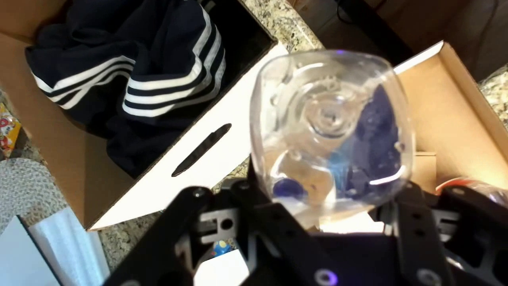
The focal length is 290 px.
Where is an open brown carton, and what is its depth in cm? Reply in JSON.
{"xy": [456, 115], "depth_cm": 43.5}
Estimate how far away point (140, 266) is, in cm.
8.2
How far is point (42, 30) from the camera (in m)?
0.504
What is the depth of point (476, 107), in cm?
42.3
